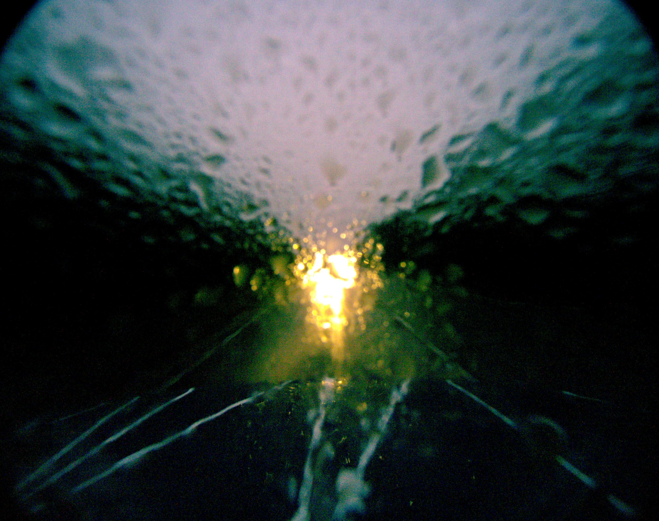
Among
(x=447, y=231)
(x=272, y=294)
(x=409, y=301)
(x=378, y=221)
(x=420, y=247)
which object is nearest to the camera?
(x=409, y=301)

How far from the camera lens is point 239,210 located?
44418mm

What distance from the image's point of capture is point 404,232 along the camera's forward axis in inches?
1539

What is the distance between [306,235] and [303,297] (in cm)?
827

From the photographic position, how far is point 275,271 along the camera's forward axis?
28902mm

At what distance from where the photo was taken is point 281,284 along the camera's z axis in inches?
676

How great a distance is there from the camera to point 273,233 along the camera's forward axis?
45677 millimetres

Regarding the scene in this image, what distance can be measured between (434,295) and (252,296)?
844 cm

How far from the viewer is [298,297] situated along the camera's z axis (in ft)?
33.8

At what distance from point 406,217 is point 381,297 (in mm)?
28630

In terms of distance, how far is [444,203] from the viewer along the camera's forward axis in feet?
82.9

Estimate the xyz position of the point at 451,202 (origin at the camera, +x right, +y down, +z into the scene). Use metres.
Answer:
(12.65, -6.31, 24.20)

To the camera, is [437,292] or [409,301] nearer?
[409,301]

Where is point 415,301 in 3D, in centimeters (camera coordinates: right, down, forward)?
(324, 147, 888)

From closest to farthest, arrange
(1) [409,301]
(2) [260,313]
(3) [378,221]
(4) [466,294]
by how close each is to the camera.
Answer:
(2) [260,313], (1) [409,301], (4) [466,294], (3) [378,221]

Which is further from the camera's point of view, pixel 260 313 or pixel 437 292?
pixel 437 292

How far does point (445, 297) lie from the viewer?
380 inches

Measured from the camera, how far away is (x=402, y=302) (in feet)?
29.1

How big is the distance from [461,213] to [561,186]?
25.9 ft

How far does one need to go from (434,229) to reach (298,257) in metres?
32.2

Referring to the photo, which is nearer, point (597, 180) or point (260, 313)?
point (260, 313)

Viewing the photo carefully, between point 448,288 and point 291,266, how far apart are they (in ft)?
102

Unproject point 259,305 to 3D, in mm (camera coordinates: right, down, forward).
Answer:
(-2872, 1681, 9273)
